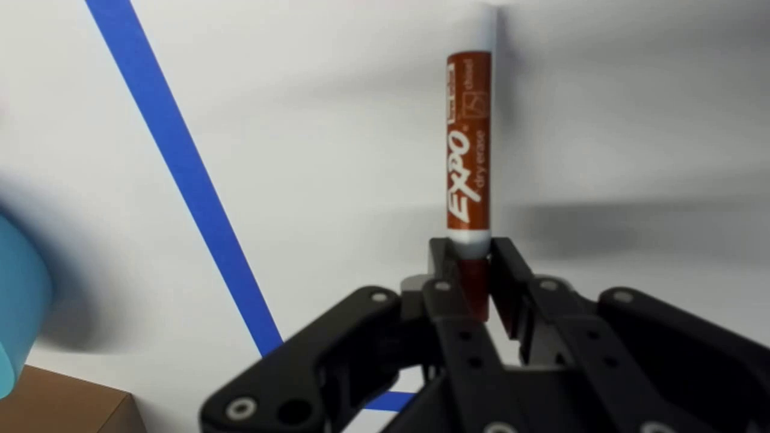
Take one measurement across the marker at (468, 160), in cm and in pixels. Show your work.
Actual size ≈ 1.6 cm
Endpoints: (446, 160), (489, 161)
Apparent size = √((489 - 446)² + (161 - 160)²) = 43 px
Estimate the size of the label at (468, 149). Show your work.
Actual size ≈ 6.3 cm
Endpoints: (468, 52), (468, 229)
Apparent size = 229 - 52 = 177 px
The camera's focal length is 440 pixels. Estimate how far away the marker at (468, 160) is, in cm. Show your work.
Depth = focal length · actual size / apparent size = 440 · 1.6 / 43 = 16.4 cm
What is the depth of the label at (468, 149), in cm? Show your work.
Depth = focal length · actual size / apparent size = 440 · 6.3 / 177 = 15.7 cm
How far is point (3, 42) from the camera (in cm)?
21.9
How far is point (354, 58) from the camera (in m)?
0.186
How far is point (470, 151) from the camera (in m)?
0.159
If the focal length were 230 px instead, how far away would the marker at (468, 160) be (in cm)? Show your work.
Depth = focal length · actual size / apparent size = 230 · 1.6 / 43 = 8.6 cm
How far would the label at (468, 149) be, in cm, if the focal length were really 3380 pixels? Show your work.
Depth = focal length · actual size / apparent size = 3380 · 6.3 / 177 = 120.3 cm
